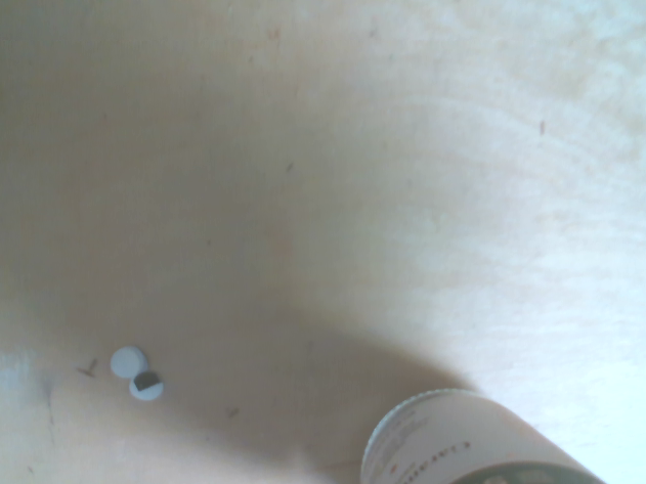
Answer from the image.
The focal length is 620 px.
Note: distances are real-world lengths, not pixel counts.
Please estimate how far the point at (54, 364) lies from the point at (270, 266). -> around 65 mm
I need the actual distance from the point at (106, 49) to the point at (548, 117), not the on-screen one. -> around 124 mm
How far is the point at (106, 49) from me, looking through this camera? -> around 167 mm
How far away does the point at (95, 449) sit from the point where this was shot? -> around 179 mm
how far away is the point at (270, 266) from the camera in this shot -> around 176 mm
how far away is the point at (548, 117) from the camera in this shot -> around 180 mm
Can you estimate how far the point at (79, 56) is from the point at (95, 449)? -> around 109 mm
